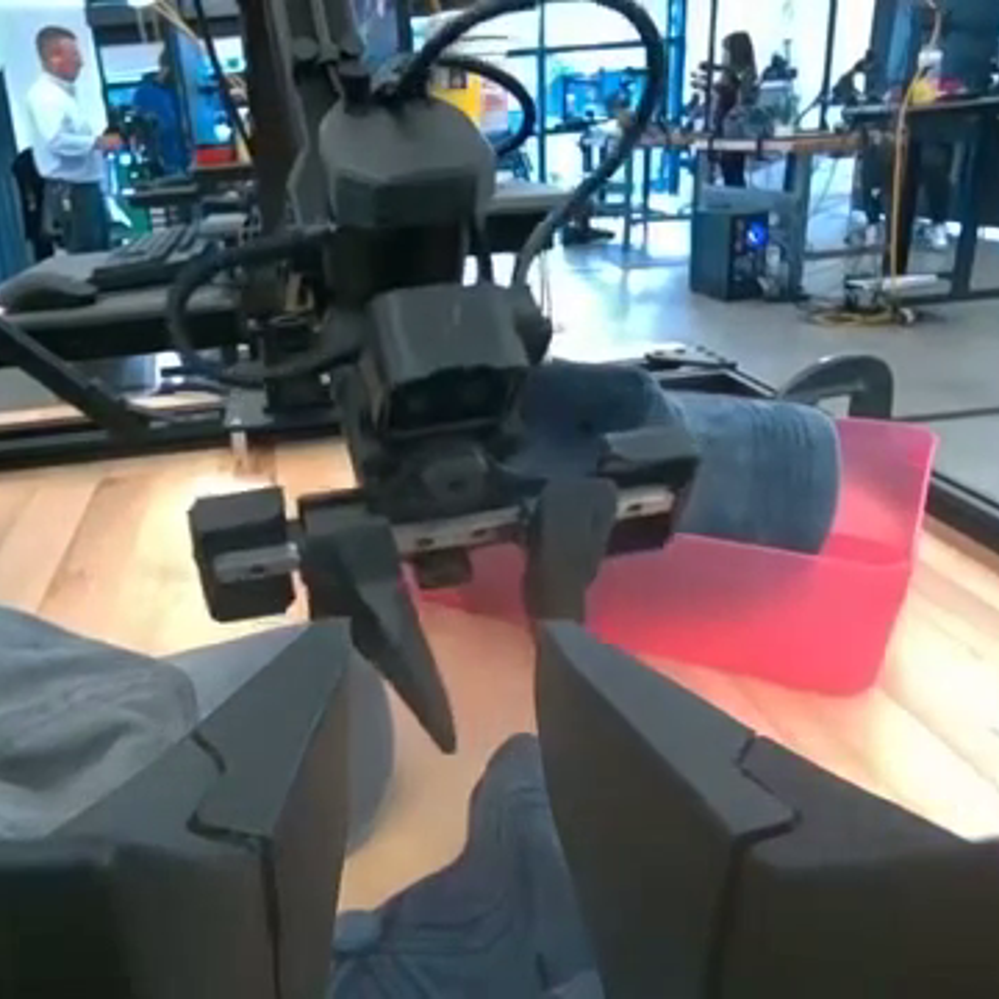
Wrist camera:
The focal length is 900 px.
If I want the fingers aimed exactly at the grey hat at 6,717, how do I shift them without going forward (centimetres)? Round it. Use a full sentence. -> For the TCP to aim directly at the grey hat at 6,717, the required in-plane correction is 14 centimetres to the left and 13 centimetres down.
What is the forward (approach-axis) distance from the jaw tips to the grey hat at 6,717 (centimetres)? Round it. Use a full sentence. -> The axial distance from the jaws to the grey hat at 6,717 is 18 centimetres.
